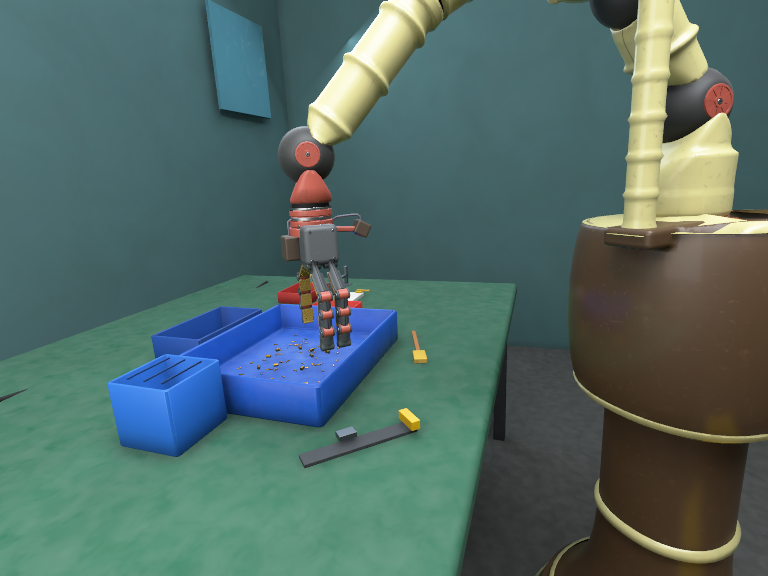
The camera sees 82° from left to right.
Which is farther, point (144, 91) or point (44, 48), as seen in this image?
point (144, 91)

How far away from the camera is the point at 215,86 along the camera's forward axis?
2.507 meters

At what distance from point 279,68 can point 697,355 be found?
10.423ft

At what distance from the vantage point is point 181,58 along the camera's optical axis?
226.6 centimetres

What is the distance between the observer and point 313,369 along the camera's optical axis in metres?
1.099

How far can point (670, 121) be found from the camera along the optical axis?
0.740 m

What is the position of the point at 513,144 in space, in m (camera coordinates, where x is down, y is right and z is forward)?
(-0.901, 0.813, 2.780)

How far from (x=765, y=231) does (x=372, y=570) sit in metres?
0.690

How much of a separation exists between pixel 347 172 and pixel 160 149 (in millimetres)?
1324

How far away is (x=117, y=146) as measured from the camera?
76.47 inches

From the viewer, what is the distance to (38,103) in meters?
1.633

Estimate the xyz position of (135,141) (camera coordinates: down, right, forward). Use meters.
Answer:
(-0.671, -1.138, 2.027)

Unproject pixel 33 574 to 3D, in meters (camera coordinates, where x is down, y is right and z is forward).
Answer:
(0.363, -0.444, 0.561)

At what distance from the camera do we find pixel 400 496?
2.183 ft

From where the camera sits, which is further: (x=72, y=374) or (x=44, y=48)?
(x=44, y=48)

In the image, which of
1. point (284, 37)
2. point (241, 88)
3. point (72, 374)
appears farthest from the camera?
point (284, 37)

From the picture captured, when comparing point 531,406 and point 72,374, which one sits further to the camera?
point 531,406

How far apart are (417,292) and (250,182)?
1584mm

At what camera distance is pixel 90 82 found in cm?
181.7

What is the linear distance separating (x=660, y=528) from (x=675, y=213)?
580 millimetres

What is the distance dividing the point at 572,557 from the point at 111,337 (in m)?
1.493

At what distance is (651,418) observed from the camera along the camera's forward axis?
0.739 meters

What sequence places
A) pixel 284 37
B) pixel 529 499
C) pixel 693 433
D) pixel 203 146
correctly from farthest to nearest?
1. pixel 284 37
2. pixel 203 146
3. pixel 529 499
4. pixel 693 433
